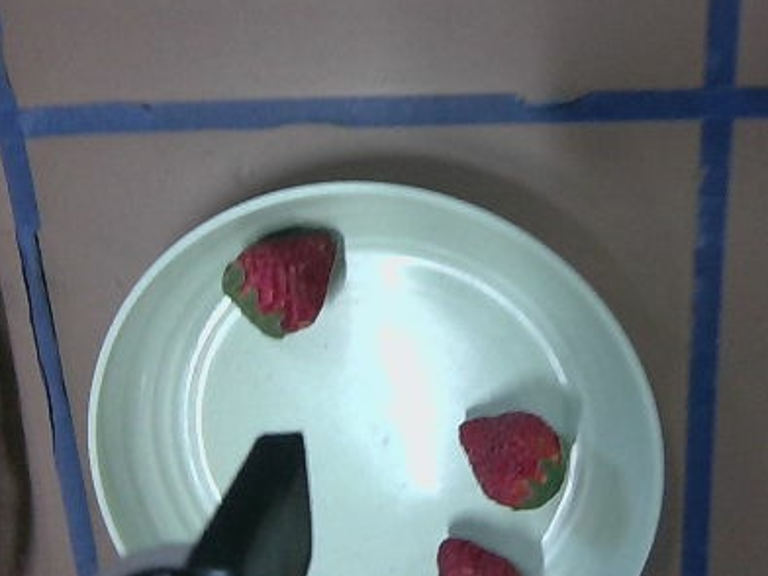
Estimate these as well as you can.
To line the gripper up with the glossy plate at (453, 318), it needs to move 34 millimeters to the left.
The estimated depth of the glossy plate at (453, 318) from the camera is 291 millimeters.
